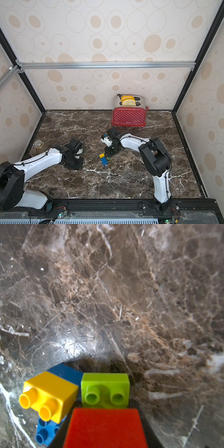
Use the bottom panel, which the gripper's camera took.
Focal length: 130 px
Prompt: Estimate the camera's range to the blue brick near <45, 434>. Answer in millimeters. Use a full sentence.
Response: Seen from the camera, the blue brick near <45, 434> lies at a depth of 96 millimeters.

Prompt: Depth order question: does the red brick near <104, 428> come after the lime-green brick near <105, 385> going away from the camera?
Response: no

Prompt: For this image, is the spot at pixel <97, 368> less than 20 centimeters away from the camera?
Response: yes

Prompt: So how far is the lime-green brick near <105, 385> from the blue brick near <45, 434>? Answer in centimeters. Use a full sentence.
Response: The distance separating the lime-green brick near <105, 385> and the blue brick near <45, 434> is roughly 6.6 centimeters.

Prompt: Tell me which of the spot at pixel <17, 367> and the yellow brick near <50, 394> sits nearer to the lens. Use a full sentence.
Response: From the camera's viewpoint, the closer of the spot at pixel <17, 367> and the yellow brick near <50, 394> is the yellow brick near <50, 394>.

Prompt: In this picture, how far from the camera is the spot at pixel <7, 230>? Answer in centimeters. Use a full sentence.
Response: The camera is separated from the spot at pixel <7, 230> by 11.9 centimeters.

